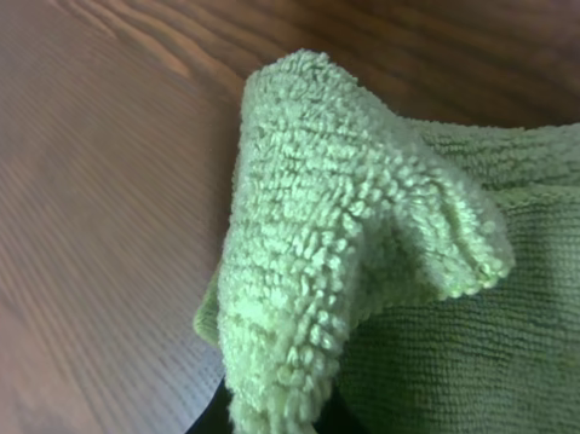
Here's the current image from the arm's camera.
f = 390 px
Seen from the camera, point x=273, y=370 lies at a depth of 0.065 m.
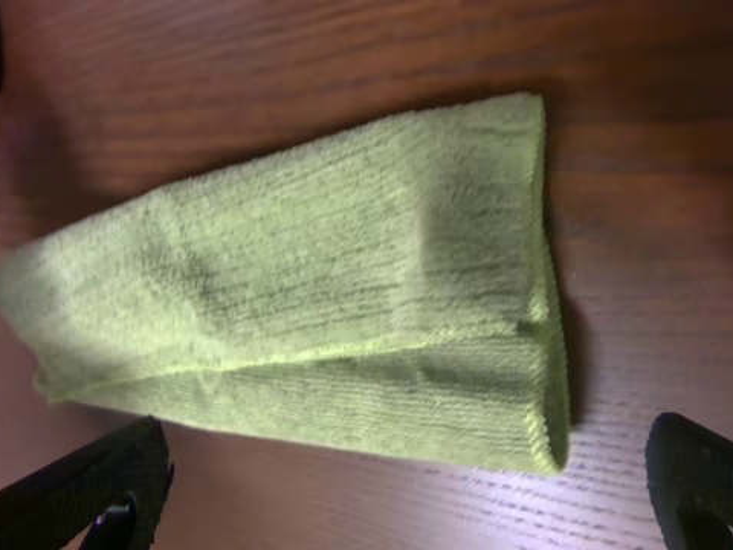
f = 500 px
Seen from the camera, point x=197, y=390 lies at a depth of 0.223 m.
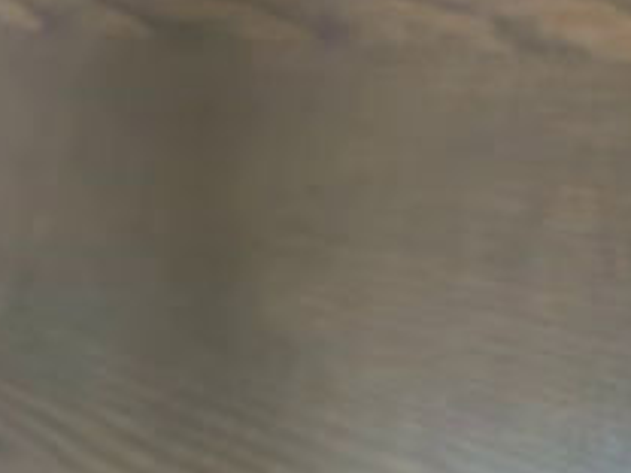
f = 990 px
Seen from the camera, point x=262, y=153 lies at a depth of 0.388 m.
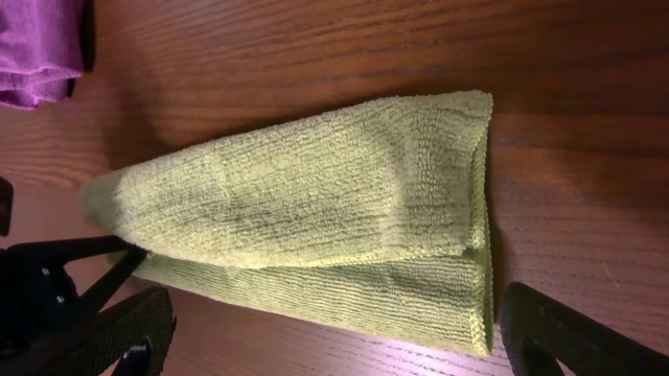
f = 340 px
Seen from the camera, point x=317, y=280 lies at a depth of 0.170 m.
